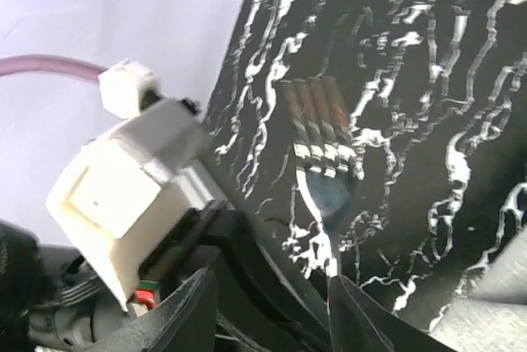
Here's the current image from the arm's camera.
right of the claw: the fork near (317, 150)? Format: JSON
=> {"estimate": true}
Would the hand remain short of the fork near (317, 150) following a 40 cm forward move along its axis? Format: JSON
=> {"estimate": false}
